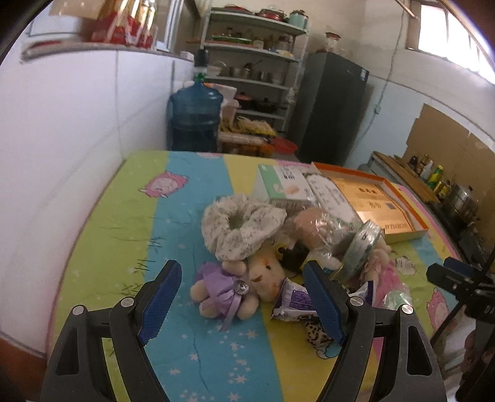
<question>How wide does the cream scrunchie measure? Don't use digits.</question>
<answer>Eight centimetres.</answer>
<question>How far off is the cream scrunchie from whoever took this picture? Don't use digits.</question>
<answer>Nineteen centimetres.</answer>
